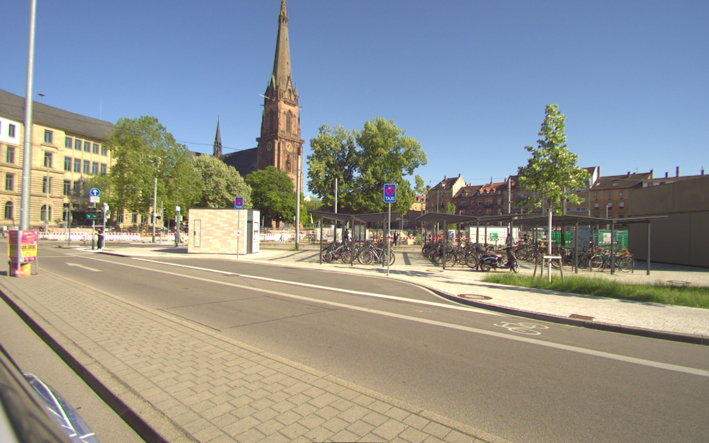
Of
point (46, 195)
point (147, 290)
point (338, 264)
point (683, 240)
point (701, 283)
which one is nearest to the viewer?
point (147, 290)

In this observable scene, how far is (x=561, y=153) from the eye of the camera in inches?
457

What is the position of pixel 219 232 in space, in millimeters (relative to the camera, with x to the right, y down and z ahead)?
(-8083, 767, 23042)

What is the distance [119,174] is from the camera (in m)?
62.7

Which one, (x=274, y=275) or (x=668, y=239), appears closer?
(x=274, y=275)

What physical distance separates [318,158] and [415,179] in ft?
58.7

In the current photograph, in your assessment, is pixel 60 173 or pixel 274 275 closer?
pixel 274 275

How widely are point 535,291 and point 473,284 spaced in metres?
1.91

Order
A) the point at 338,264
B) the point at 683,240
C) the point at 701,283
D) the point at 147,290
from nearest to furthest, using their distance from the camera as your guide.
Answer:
the point at 147,290 < the point at 701,283 < the point at 338,264 < the point at 683,240

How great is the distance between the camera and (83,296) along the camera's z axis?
23.7ft

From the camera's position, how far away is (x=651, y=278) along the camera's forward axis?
14.9 meters

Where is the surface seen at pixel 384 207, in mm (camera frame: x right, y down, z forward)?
(5701, -2013, 58425)

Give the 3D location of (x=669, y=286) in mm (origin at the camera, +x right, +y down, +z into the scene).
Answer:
(10624, 2144, 12222)

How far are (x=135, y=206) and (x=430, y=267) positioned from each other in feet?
213

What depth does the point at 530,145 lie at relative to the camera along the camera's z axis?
1246cm

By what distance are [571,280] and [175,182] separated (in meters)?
67.8

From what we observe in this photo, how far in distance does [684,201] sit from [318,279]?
2130cm

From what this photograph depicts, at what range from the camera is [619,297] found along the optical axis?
934 centimetres

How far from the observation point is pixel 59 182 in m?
67.6

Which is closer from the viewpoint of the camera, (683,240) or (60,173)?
(683,240)

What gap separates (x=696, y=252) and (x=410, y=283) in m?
18.4

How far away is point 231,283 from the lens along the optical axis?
10.6 meters

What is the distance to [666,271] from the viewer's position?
16869 mm
